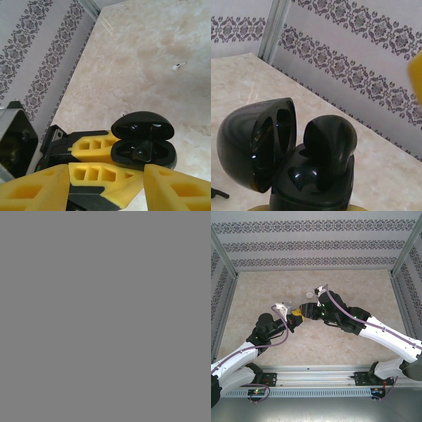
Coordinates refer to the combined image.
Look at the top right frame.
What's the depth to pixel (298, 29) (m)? 0.866 m
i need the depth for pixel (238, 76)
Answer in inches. 28.4 in
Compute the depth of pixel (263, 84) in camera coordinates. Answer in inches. 28.7 in
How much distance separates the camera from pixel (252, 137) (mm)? 75 mm
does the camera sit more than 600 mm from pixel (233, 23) yes
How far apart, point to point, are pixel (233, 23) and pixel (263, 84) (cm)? 19.0 cm
